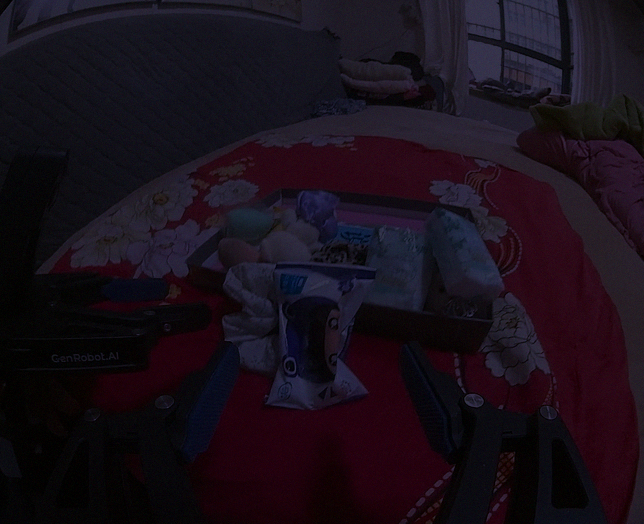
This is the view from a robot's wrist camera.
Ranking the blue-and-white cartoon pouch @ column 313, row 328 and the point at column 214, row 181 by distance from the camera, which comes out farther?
point at column 214, row 181

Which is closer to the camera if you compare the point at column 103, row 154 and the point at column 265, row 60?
point at column 103, row 154

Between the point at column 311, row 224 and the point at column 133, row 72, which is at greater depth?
point at column 133, row 72

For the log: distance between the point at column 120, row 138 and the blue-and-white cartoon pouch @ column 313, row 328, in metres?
0.709

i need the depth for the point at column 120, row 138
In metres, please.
0.512

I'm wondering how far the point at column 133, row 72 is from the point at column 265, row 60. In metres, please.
0.646

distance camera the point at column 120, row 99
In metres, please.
0.475

